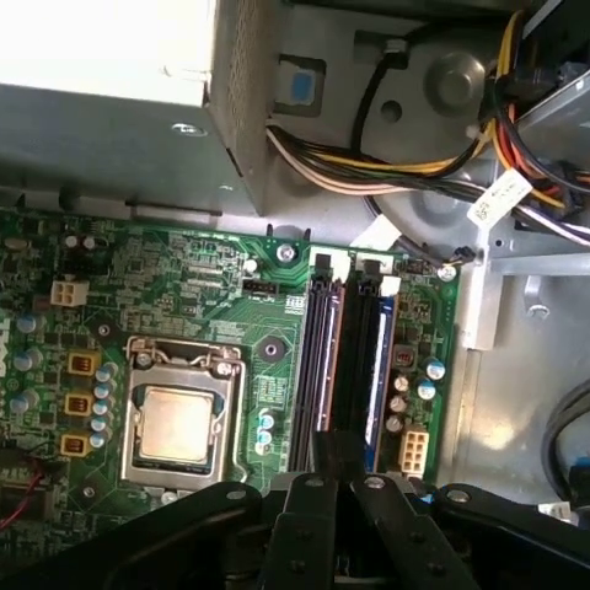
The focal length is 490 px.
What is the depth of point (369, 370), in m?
0.203
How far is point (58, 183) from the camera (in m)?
0.191
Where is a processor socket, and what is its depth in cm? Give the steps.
Location: (187, 384)
Endpoints: (173, 488), (188, 342)
Apparent size = √((188 − 173)² + (488 − 342)²) = 147 px
True size ≈ 6.6 cm
Depth = focal length × true size ÷ apparent size = 490 × 6.6 ÷ 147 = 22.0 cm
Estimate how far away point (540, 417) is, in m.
0.239
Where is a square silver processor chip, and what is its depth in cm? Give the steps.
Location: (173, 430)
Endpoints: (171, 460), (178, 388)
Apparent size = √((178 − 171)² + (460 − 388)²) = 72 px
True size ≈ 3.3 cm
Depth = focal length × true size ÷ apparent size = 490 × 3.3 ÷ 72 = 22.5 cm
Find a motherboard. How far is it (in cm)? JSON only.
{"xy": [113, 365], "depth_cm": 21.5}
